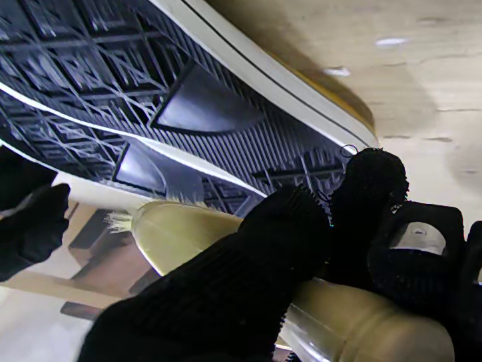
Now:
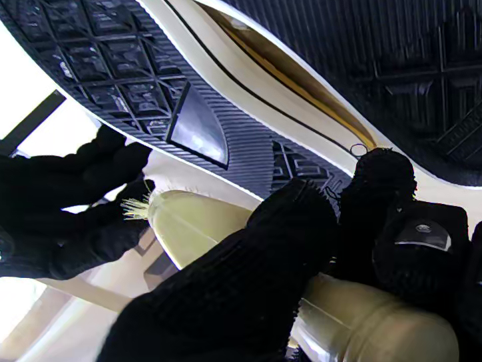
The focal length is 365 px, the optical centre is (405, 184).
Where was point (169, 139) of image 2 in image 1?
[114, 179]
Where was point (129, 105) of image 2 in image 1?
[77, 158]
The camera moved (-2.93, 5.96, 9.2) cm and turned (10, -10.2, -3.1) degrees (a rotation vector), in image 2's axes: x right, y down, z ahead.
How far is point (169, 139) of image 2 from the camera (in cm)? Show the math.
Same point in image 1: (114, 179)
Lens distortion: small
With the camera's turn undone = (114, 179) rotated by (-10, 10.2, 3.1) degrees = (205, 228)
Parallax in y = 228 − 139 = 89 px
Pixels from centre = 228 − 184 = 44 px
Depth = (focal length × move down − pixels from centre × move ahead) ÷ parallax = (365 × 5.96 − 44 × 9.2) ÷ 89 = (2175.4 − 404.8) ÷ 89 = 1770.6 ÷ 89 = 19.9 cm
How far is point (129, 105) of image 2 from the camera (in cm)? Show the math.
Same point in image 1: (77, 158)
Lens distortion: small
With the camera's turn undone = (77, 158) rotated by (-10, 10.2, 3.1) degrees = (179, 207)
Parallax in y = 207 − 105 = 102 px
Pixels from centre = 207 − 184 = 23 px
Depth = (focal length × move down − pixels from centre × move ahead) ÷ parallax = (365 × 5.96 − 23 × 9.2) ÷ 102 = (2175.4 − 211.6) ÷ 102 = 1963.8 ÷ 102 = 19.3 cm
